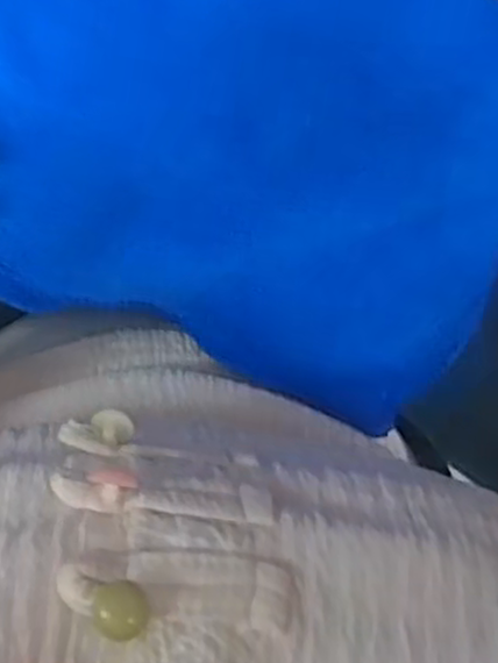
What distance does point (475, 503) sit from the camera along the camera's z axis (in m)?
0.239

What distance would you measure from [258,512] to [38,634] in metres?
0.058

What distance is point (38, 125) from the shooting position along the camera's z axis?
0.296 metres

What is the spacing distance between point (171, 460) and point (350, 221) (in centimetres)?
12.5

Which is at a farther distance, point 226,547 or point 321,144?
point 321,144

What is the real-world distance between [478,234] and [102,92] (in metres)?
0.150

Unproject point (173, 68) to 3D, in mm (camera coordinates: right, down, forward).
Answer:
(-27, -96, 297)

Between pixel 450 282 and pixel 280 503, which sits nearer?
pixel 280 503

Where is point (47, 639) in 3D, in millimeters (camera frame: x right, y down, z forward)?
(-44, 65, 187)

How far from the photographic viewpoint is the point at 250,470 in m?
0.233

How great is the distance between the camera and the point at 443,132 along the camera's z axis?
0.986 ft

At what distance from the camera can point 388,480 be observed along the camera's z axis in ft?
0.783

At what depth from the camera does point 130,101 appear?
0.299m

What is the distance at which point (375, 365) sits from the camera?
13.31 inches

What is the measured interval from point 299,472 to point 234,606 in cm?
4.7

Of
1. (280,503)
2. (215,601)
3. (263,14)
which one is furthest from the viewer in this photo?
(263,14)

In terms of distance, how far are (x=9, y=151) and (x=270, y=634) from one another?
0.619ft

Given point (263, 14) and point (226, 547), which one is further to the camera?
point (263, 14)

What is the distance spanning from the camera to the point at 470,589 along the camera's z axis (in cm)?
21.0

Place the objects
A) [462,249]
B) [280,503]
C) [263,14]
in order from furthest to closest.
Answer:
1. [462,249]
2. [263,14]
3. [280,503]

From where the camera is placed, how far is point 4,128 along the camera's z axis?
0.966 ft

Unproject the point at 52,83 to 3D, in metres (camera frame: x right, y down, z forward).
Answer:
(-0.071, -0.090, 0.292)

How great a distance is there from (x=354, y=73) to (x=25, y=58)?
11.8 centimetres
